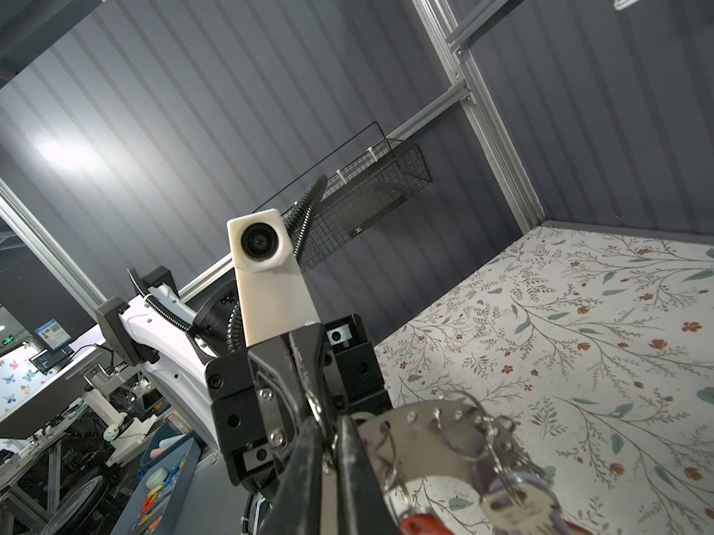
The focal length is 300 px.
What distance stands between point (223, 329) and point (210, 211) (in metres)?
0.54

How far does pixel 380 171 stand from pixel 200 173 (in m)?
0.43

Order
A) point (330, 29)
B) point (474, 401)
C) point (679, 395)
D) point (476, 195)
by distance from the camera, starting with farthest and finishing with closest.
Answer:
point (476, 195) > point (330, 29) > point (474, 401) > point (679, 395)

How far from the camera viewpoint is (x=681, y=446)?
0.33 meters

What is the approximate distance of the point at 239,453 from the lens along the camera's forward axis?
168 mm

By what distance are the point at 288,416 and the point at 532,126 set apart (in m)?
0.77

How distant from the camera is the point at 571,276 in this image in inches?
23.18

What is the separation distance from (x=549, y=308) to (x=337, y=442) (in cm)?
57.5

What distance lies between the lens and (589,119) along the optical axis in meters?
0.58

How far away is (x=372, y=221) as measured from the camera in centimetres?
61.8

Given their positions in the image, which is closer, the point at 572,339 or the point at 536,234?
the point at 572,339

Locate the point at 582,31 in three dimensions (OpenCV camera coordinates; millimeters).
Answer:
(352, -347, 497)

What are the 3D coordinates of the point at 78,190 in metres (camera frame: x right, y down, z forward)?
(-0.643, -0.168, 0.633)

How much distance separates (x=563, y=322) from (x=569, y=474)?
0.23 metres

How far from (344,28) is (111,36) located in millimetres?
508

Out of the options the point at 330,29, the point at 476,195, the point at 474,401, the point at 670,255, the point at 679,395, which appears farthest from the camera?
the point at 476,195

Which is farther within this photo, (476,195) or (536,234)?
(476,195)

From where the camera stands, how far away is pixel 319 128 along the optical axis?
0.71 meters

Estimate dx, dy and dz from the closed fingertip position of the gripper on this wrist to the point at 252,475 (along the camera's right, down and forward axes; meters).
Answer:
(-0.050, 0.063, 0.074)

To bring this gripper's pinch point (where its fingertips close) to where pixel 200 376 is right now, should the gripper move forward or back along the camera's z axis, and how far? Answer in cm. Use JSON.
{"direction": "forward", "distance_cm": 23.0}

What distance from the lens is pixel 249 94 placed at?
2.188ft

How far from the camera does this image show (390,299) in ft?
2.75

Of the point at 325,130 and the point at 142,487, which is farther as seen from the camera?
the point at 142,487

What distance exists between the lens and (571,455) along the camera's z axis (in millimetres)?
367

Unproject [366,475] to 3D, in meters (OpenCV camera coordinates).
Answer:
(0.002, 0.044, 0.069)

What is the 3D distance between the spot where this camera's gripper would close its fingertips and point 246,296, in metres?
0.11

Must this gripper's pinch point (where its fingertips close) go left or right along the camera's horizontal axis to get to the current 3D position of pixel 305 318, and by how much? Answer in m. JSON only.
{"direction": "left", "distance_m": 0.025}
